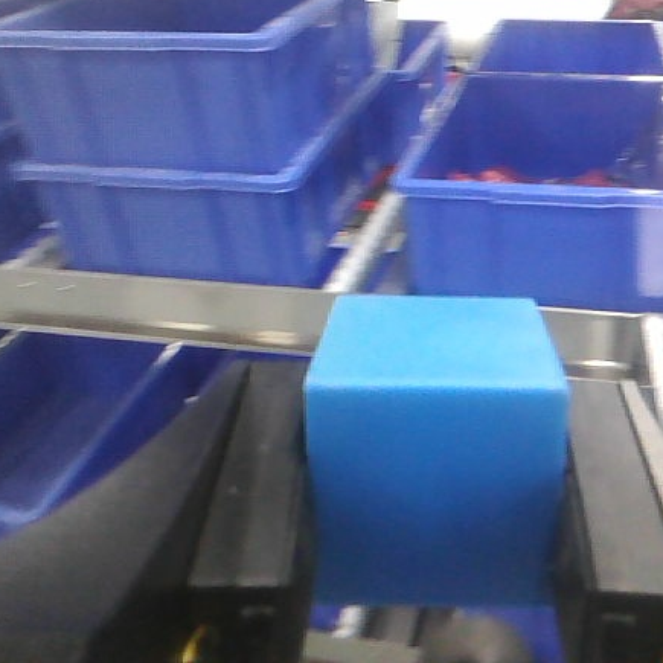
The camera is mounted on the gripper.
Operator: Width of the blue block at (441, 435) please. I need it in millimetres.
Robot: Somewhere near 33 mm.
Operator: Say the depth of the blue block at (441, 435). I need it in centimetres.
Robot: About 9.6 cm.
